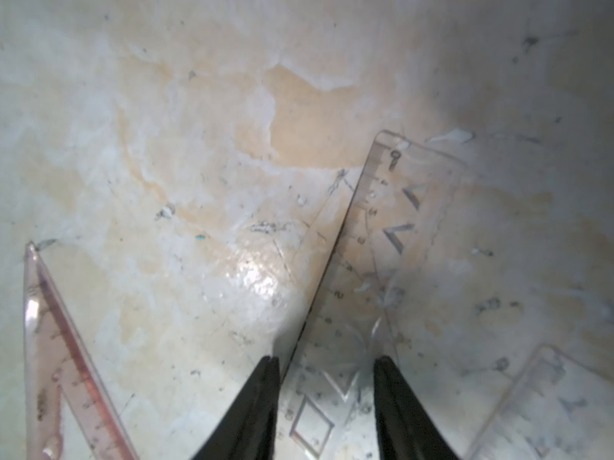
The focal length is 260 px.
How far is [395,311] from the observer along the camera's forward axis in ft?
0.30

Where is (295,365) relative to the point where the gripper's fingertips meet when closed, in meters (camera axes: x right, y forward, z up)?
(-0.010, 0.003, 0.001)

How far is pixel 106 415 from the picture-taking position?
11.4cm

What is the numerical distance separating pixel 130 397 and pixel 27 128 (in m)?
0.10

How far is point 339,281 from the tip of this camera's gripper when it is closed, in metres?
0.03

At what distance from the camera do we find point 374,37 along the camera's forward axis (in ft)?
0.26

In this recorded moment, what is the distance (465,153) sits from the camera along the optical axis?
7.9 centimetres

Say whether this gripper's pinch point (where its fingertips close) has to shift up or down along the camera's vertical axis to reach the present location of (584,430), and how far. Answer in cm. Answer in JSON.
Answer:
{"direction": "down", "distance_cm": 1.9}

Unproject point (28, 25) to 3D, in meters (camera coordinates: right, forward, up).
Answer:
(-0.095, 0.092, 0.065)

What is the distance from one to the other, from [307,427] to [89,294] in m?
0.10

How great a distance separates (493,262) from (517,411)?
54 millimetres

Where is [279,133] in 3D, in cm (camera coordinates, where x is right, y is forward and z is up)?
(-0.9, 8.6, 3.0)

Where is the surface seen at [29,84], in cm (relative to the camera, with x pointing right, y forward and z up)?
(-9.7, 9.6, 4.8)

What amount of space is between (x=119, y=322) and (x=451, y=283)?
0.413 ft

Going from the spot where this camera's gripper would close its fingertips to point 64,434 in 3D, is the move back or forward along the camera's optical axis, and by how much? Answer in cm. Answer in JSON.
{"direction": "forward", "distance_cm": 2.2}

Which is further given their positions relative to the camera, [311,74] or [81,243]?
[81,243]

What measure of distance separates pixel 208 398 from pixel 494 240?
4.73 inches

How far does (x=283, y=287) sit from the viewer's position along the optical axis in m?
0.10

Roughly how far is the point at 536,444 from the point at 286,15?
0.17 meters

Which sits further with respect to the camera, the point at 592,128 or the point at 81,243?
the point at 81,243

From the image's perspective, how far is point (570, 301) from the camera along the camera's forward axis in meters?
0.08

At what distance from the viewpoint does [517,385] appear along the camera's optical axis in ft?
0.29

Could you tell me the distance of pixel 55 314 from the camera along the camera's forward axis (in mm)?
110

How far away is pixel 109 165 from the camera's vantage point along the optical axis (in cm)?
9.6
